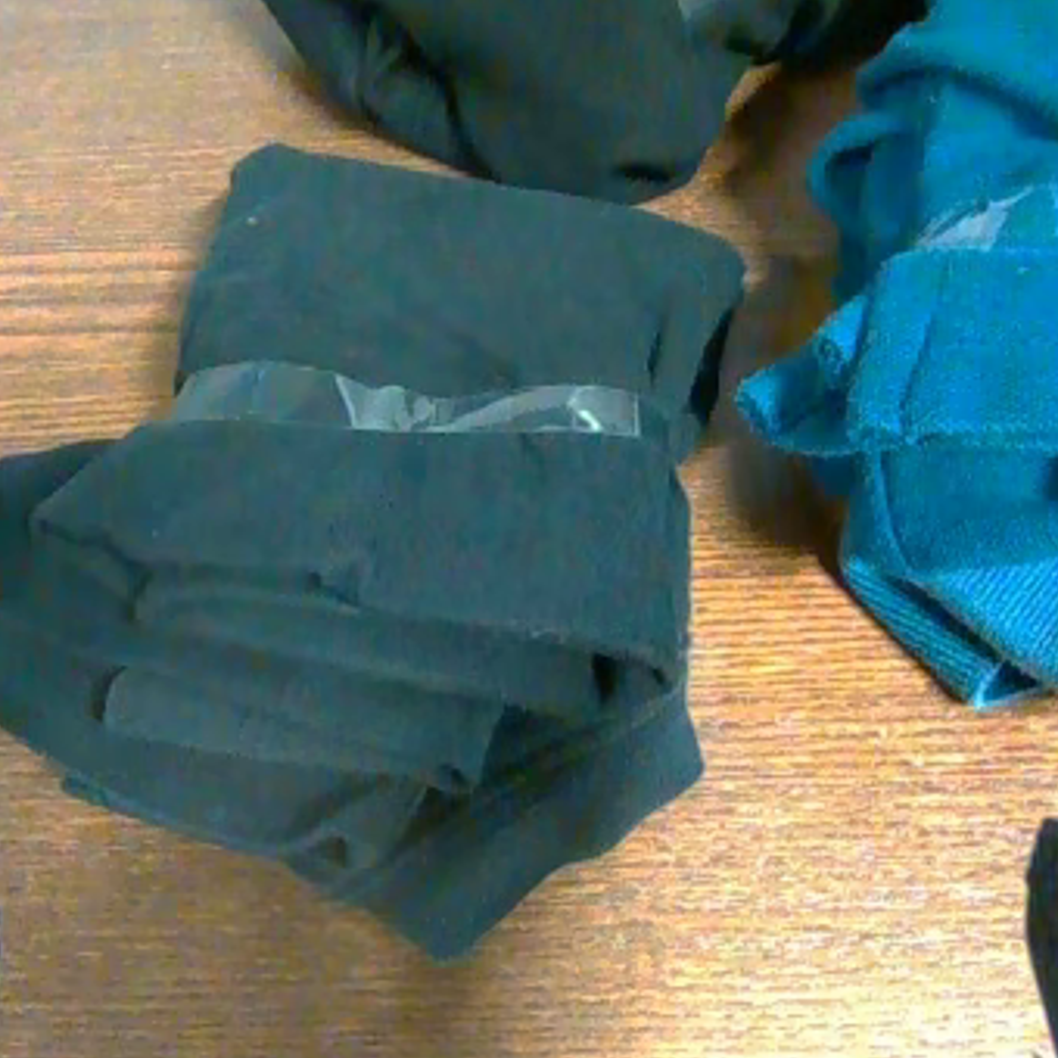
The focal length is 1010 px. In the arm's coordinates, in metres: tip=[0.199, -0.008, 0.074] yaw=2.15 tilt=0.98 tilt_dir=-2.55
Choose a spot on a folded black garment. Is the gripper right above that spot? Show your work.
Folded black garment: pixel (387, 630)
Going straight down, the gripper lands at: (479, 1007)
Gap right in the picture ~ -0.014 m
Gap up in the picture ~ 0.051 m
Picture right, in the arm's axes = (cos(yaw), sin(yaw)) = (cos(2.15), sin(2.15)) = (-0.547, 0.837)
Picture up, in the arm's axes = (-sin(yaw), cos(yaw)) = (-0.837, -0.547)
Move = gap right * picture right + gap up * picture up = -0.014 * (-0.547, 0.837) + 0.051 * (-0.837, -0.547) = (-0.035, -0.040) m
Goal = tip + move = (0.199, -0.008) + (-0.035, -0.040) = (0.164, -0.048) m
Distance to move = sqrt((-0.035)**2 + (-0.040)**2) = 0.053 m
Lined up (within 0.02 m)? 0.053 >= 0.02, so no
